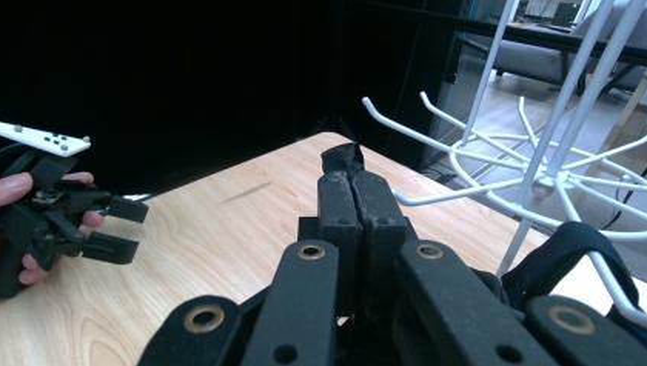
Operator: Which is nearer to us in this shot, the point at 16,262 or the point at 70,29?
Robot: the point at 16,262
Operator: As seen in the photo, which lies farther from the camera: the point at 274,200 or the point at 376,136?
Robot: the point at 376,136
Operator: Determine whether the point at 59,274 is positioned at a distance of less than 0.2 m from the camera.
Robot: no
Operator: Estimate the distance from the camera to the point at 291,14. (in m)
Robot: 1.191 m
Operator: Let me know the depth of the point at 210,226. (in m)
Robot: 0.419 m
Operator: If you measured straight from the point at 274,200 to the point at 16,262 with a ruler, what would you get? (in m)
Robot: 0.274 m
